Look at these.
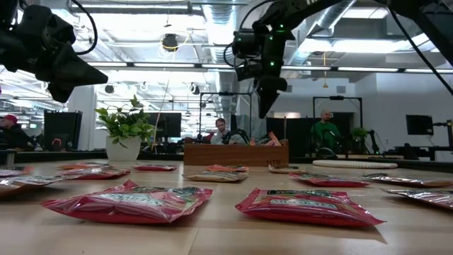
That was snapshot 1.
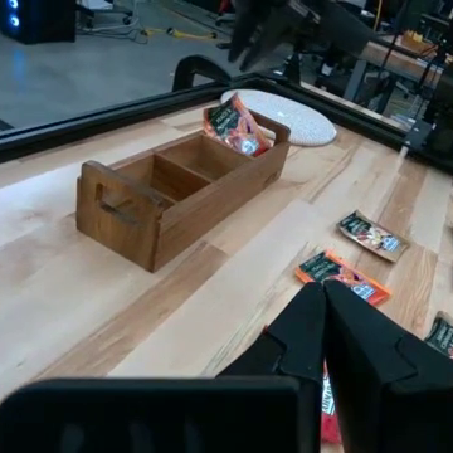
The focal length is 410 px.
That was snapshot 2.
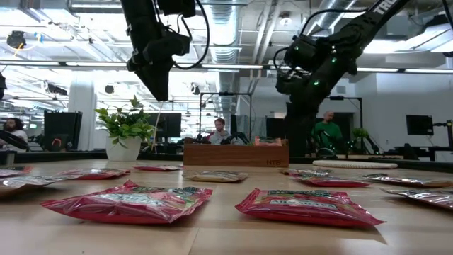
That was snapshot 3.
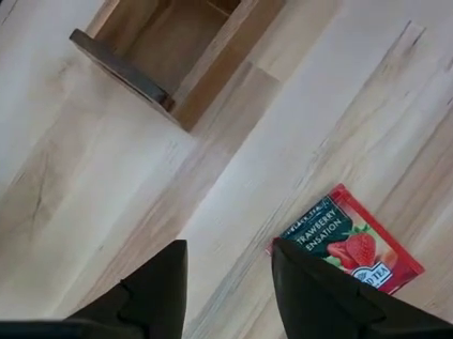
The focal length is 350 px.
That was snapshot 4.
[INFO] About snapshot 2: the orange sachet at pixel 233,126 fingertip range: 374 mm
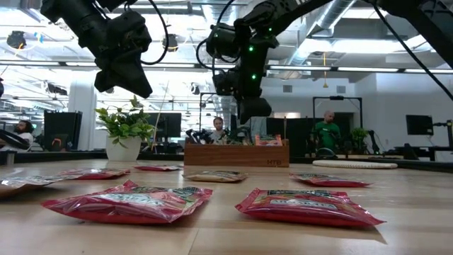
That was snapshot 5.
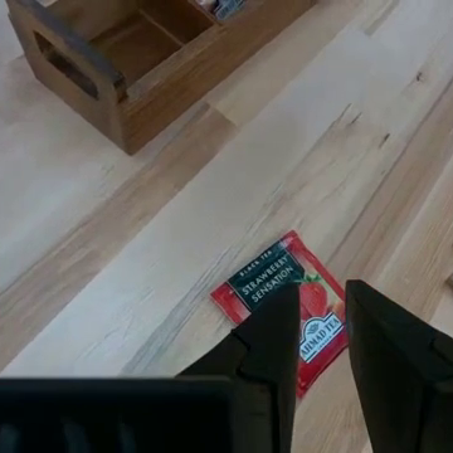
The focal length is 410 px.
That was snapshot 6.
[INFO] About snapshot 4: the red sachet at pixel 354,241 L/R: right
